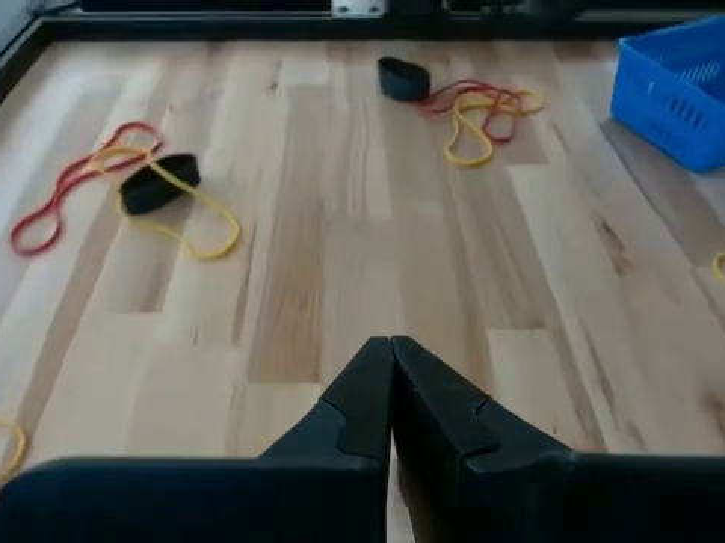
[INFO] measured depth of the spot at pixel (354, 287) (m): 0.284
[INFO] camera distance difference the spot at pixel (231, 89) vs the spot at pixel (49, 454) (m): 0.205
[INFO] the spot at pixel (245, 181) depth from viewpoint (m): 0.343
[INFO] depth at the spot at pixel (373, 278) (m): 0.289
[INFO] the spot at pixel (49, 454) to the spot at pixel (231, 89) straight line (m): 0.318
[INFO] distance camera to the spot at pixel (500, 178) (m): 0.352
[INFO] the spot at pixel (154, 113) depth estimate (m): 0.394
[INFO] distance between the spot at pixel (154, 113) and the spot at pixel (373, 278) (m): 0.244
